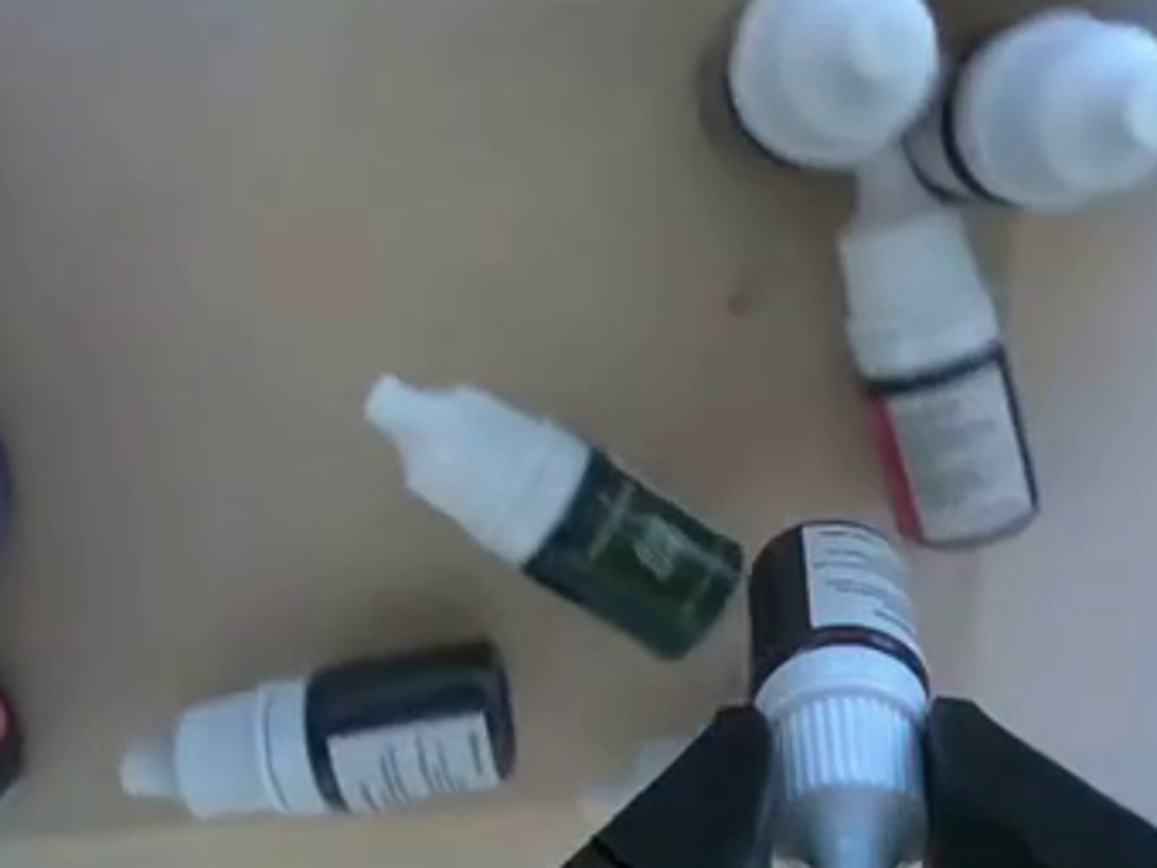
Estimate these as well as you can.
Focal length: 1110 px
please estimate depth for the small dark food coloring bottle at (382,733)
13.5 cm.
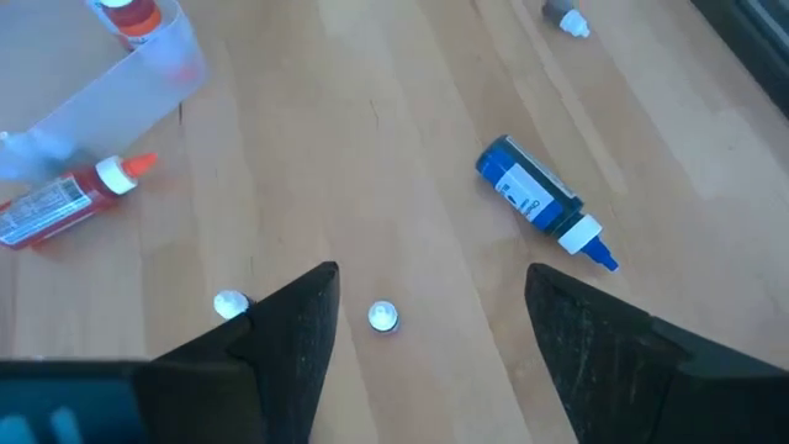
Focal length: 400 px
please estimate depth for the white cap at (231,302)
25.5 cm.
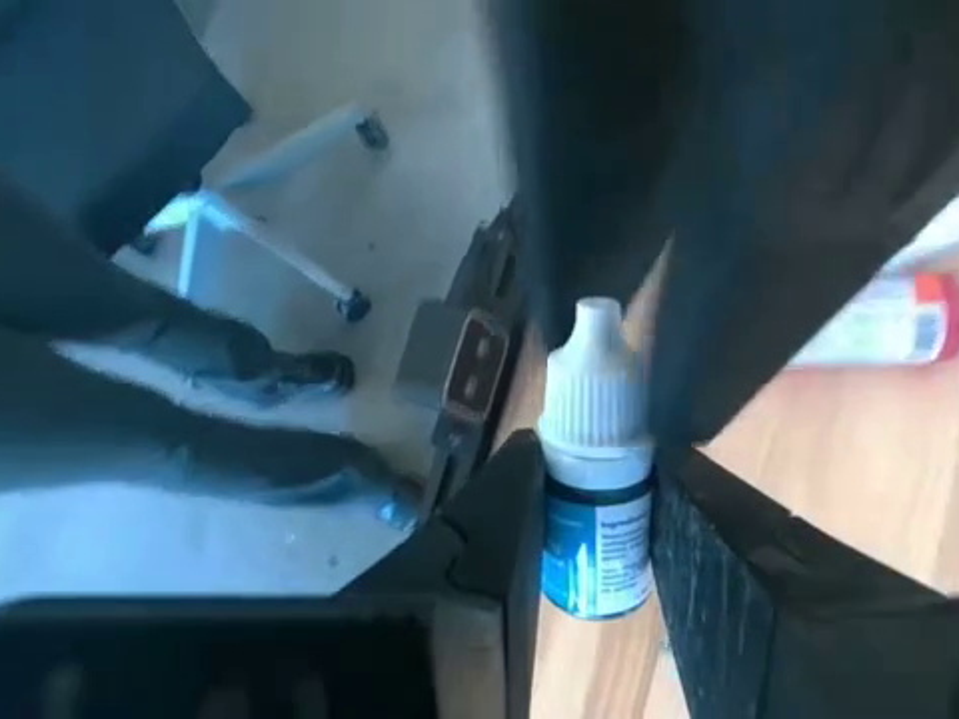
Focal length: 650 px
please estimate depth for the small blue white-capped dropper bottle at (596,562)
9.0 cm.
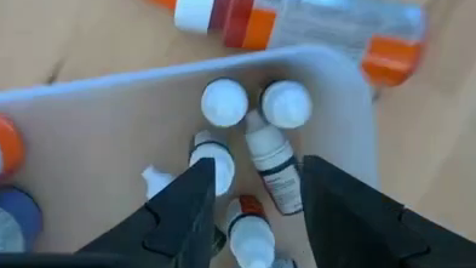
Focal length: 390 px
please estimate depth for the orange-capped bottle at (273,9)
14.6 cm.
